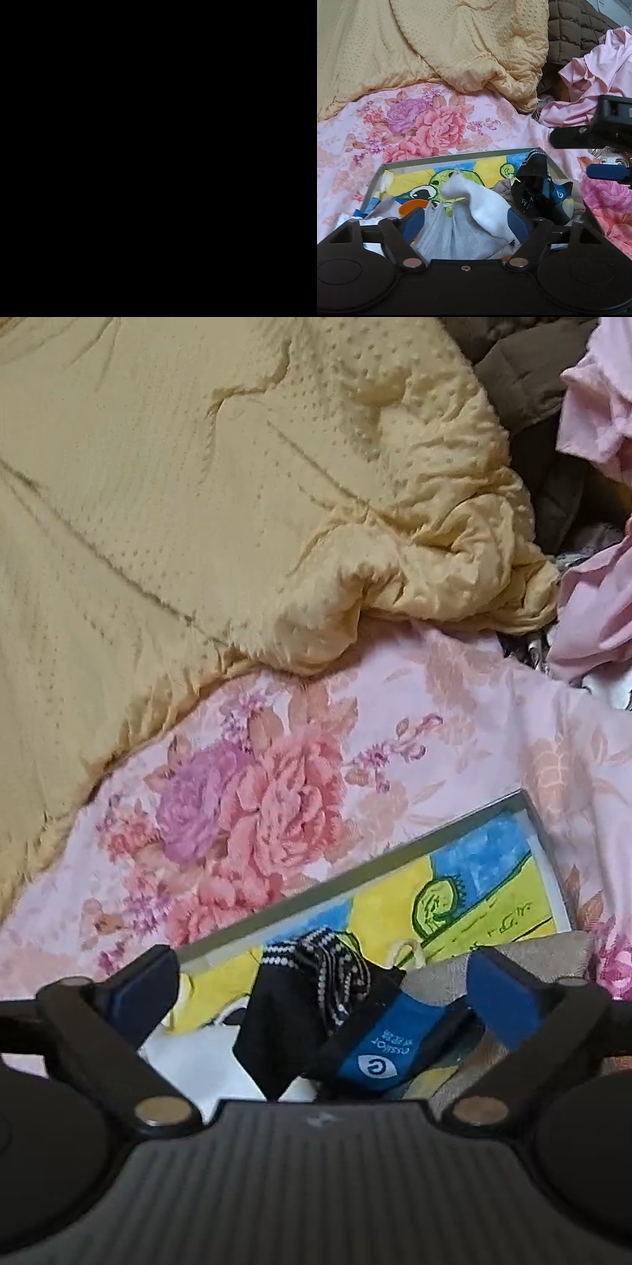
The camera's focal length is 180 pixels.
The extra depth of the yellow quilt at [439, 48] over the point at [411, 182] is nine inches.
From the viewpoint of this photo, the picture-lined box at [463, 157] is fifteen inches away.
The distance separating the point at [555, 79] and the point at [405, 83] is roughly twenty-one inches.
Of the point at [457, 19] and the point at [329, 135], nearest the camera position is the point at [329, 135].
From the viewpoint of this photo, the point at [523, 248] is three inches away.
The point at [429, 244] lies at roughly six inches from the camera.
